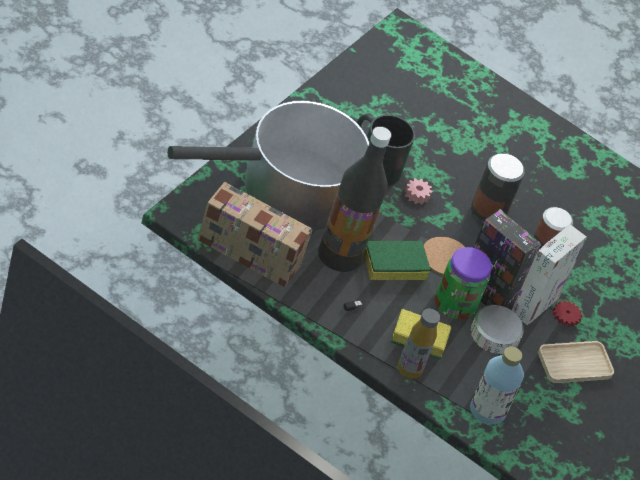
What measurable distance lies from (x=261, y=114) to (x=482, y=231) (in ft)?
4.194

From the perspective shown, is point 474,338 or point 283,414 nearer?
point 474,338

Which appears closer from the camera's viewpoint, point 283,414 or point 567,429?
point 567,429

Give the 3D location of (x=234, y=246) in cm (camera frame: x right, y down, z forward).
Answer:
(-14.3, 1.1, 397.0)

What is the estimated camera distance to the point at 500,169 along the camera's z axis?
410.7cm

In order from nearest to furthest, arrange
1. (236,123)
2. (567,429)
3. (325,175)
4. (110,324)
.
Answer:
(110,324), (567,429), (325,175), (236,123)

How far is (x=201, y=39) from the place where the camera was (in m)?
5.273

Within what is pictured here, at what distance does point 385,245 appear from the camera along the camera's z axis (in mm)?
4053

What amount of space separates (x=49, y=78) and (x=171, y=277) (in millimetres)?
587

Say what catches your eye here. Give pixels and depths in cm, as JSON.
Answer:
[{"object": "bottle", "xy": [356, 207], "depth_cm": 391.2}]

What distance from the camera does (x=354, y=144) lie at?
412.9 cm

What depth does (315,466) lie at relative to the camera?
11.472 ft

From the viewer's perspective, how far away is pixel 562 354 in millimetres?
4011

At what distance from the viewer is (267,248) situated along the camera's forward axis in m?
3.936

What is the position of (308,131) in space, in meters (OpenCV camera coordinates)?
(-0.020, -0.190, 4.167)

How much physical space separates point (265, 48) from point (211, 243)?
1379 mm

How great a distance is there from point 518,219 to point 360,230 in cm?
38.4

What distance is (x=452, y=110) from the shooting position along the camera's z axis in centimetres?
436.0
